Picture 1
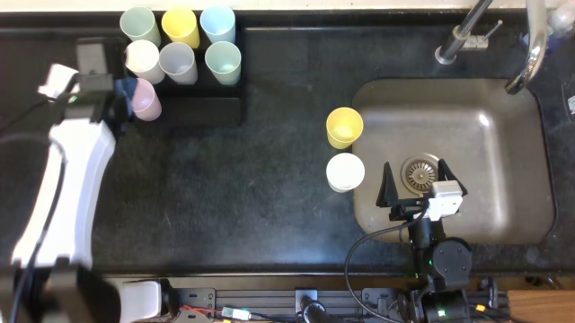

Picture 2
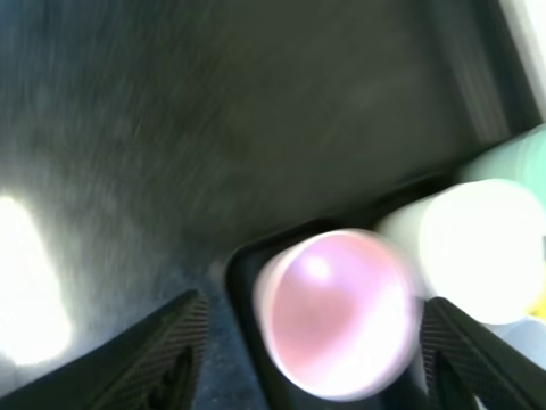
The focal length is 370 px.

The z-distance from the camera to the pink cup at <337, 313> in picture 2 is 20.2 cm.
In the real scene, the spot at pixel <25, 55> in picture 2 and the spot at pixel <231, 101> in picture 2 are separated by 13.3 cm, point to point.
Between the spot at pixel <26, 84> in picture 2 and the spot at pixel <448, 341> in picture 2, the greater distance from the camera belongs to the spot at pixel <26, 84> in picture 2.
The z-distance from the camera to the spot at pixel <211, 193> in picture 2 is 26.1 cm.
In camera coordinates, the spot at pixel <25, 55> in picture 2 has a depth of 24.6 cm.
